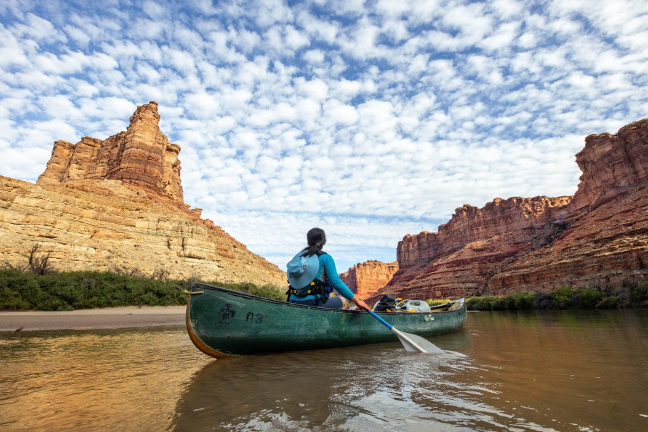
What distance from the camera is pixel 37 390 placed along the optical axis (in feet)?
8.93

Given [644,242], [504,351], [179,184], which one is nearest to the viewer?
[504,351]

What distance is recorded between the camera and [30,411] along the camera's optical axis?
7.09 feet

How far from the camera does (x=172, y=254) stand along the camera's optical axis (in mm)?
33123

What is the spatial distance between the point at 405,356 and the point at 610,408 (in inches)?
110

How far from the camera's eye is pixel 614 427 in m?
1.76

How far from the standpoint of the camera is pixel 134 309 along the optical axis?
15975mm

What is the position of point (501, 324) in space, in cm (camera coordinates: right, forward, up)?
(689, 1196, -424)

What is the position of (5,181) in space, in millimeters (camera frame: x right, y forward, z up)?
(-28211, 26853, 3039)

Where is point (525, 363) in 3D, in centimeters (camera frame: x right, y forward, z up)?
(252, 385, -185)

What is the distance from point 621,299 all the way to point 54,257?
41106mm

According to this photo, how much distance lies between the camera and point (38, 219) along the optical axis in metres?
26.1

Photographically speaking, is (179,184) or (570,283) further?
(179,184)

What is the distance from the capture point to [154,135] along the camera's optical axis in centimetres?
5680

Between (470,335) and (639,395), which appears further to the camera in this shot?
(470,335)

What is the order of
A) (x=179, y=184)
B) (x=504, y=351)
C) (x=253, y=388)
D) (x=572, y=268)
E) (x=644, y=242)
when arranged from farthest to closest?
(x=179, y=184), (x=572, y=268), (x=644, y=242), (x=504, y=351), (x=253, y=388)

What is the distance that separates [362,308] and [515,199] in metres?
84.3

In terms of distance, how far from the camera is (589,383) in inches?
108

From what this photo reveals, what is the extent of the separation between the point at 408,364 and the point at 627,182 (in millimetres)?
62883

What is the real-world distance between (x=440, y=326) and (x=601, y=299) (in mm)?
19903

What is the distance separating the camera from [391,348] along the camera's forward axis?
5625 mm

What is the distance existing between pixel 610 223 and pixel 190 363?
46191 millimetres

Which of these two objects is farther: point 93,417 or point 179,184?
point 179,184
